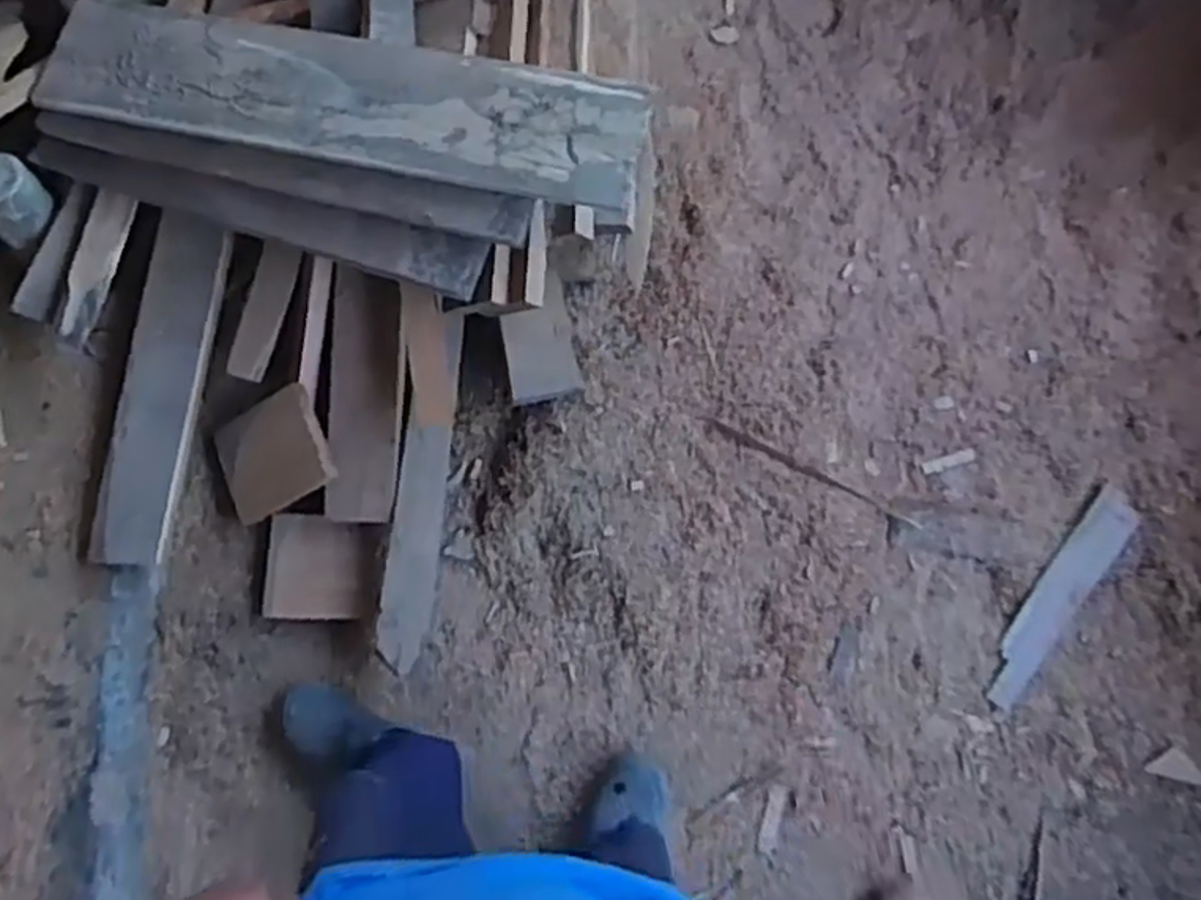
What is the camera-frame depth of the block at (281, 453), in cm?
141.7
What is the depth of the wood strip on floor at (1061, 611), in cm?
135.0
